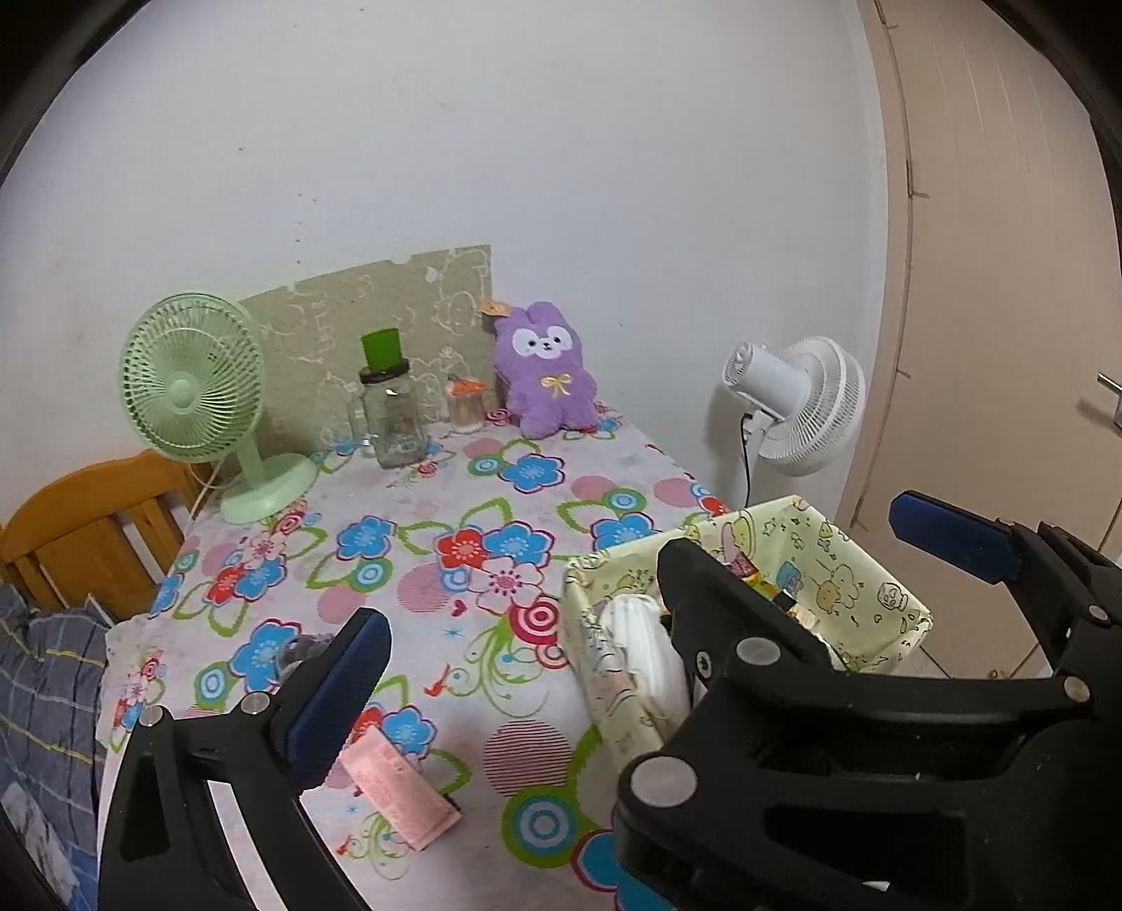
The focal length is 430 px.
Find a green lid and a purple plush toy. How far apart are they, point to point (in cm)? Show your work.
Green lid: at (383, 346), depth ≈ 50.1 cm
Purple plush toy: at (551, 390), depth ≈ 60.1 cm
Difference across the image ≈ 21.9 cm
Depth difference = 60.1 - 50.1 = 10.0 cm
Straight-line distance = sqrt(difference across the image^2 + depth difference^2) = sqrt(21.9^2 + 10.0^2) = 24.1 cm
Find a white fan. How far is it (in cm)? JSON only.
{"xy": [804, 396], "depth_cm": 70.3}
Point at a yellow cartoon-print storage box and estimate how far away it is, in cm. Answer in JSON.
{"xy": [870, 618], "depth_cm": 22.9}
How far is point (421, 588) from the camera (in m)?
0.377
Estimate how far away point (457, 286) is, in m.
0.610
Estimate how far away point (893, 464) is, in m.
0.980
